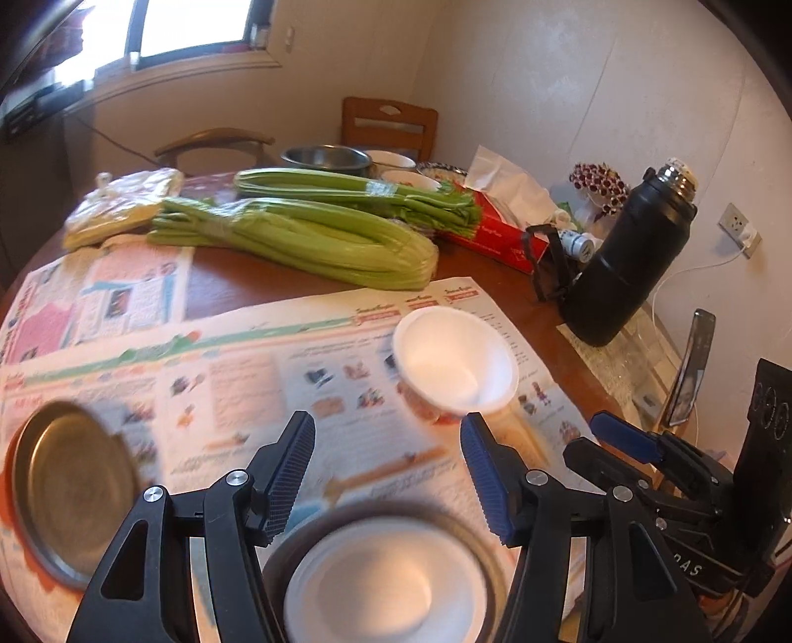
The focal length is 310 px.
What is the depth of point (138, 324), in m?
0.238
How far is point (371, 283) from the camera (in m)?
0.340
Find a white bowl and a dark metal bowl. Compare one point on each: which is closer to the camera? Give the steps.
White bowl: at (452, 358), depth ≈ 27.5 cm
Dark metal bowl: at (342, 159), depth ≈ 50.7 cm
Comparison: 27.5 < 50.7
Answer: white bowl
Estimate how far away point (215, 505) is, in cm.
6.4
